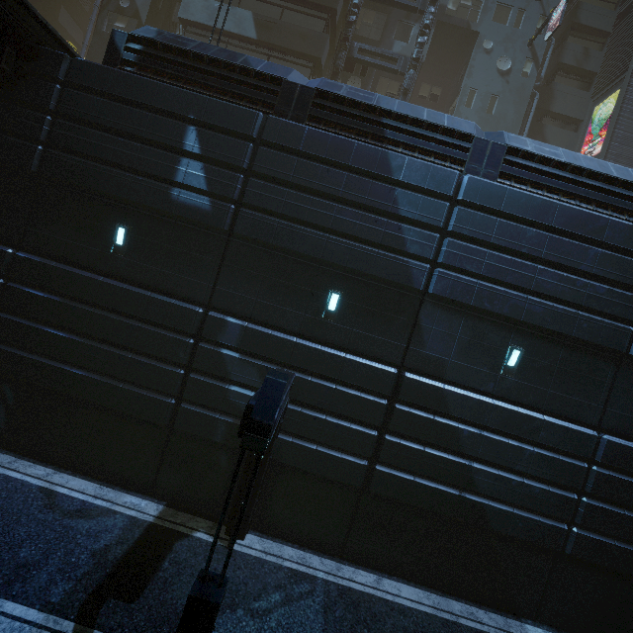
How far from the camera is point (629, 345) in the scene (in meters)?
9.14

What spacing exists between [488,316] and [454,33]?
78.4 ft

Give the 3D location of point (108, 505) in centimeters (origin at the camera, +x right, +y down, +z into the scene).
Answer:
(-577, 525, 877)

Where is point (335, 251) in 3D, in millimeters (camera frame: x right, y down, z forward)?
(558, -1874, 9156)

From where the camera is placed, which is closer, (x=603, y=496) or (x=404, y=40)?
(x=603, y=496)

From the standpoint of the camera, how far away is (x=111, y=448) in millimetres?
9570

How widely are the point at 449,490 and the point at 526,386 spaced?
3.78 meters

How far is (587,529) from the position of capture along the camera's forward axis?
9.24 m

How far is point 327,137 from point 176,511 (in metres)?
11.8

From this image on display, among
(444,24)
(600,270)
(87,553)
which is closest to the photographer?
(87,553)

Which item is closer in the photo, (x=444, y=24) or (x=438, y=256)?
(x=438, y=256)

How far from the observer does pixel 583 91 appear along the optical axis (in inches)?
895

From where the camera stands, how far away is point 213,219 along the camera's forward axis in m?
9.23

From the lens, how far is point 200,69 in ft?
32.0

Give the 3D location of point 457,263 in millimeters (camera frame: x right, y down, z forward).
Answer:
(4046, -1519, 9086)

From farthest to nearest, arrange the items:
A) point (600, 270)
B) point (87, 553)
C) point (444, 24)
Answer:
1. point (444, 24)
2. point (600, 270)
3. point (87, 553)

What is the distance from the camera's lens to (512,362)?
30.1 feet

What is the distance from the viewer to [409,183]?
9.10 metres

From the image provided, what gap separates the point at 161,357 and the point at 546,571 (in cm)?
1295

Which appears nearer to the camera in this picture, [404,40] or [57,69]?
[57,69]

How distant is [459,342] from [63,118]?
13.6 meters

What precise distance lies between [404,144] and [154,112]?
7.58 meters

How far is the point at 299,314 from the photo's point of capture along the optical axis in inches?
371
